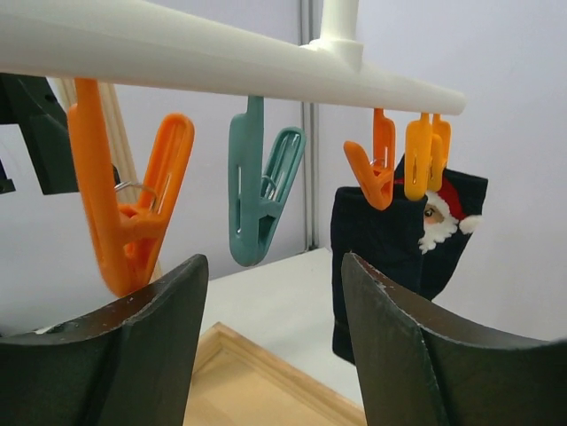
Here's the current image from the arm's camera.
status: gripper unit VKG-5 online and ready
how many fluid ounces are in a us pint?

16 fluid ounces

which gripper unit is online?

VKG-5

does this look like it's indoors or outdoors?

indoors

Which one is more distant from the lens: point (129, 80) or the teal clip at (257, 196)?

the teal clip at (257, 196)

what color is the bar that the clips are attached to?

white

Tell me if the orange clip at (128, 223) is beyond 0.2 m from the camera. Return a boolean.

false

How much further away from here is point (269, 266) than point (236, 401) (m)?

about 0.315 m

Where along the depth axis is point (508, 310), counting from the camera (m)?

about 0.435 m

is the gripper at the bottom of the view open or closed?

open

